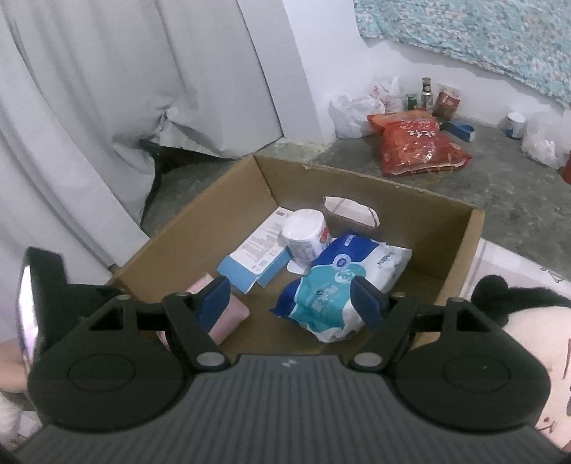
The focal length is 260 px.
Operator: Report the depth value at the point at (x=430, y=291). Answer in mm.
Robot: 267mm
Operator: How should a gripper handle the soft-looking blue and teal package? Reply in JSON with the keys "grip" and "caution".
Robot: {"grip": "close gently around the middle of the package", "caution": "avoid squeezing hard, as the wrapping could crumple or tear"}
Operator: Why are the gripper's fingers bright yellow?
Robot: The gripper's fingers aren't yellow; they are black.
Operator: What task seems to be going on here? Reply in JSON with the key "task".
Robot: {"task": "putting items into or taking them out of an open container with a gripper"}
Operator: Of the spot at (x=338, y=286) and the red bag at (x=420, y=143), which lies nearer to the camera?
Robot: the spot at (x=338, y=286)
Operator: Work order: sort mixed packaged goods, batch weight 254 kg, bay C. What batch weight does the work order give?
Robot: The work order gives a batch weight of 254 kg.
